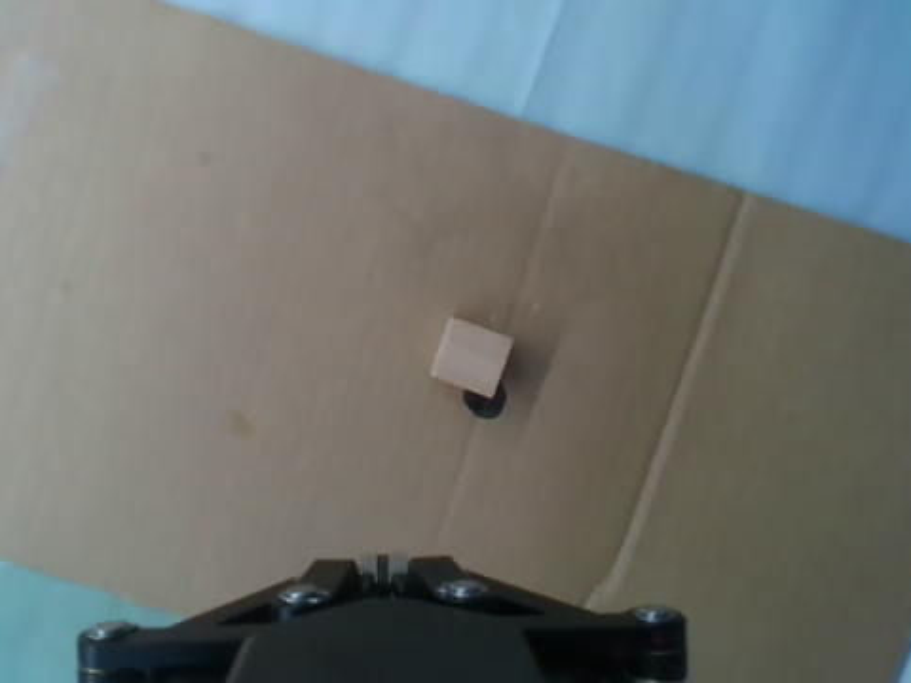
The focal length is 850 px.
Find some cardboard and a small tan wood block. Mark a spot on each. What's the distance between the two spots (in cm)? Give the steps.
Cardboard: at (147, 408), depth ≈ 42.6 cm
Small tan wood block: at (475, 350), depth ≈ 38.9 cm
Difference in the image plane ≈ 16.3 cm
Depth difference = 42.6 - 38.9 = 3.7 cm
Straight-line distance = √(difference in the image plane² + depth difference²) = √(16.3² + 3.7²) = 16.7 cm
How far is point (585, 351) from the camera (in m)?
0.41
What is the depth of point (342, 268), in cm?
41.7
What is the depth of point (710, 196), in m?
0.41
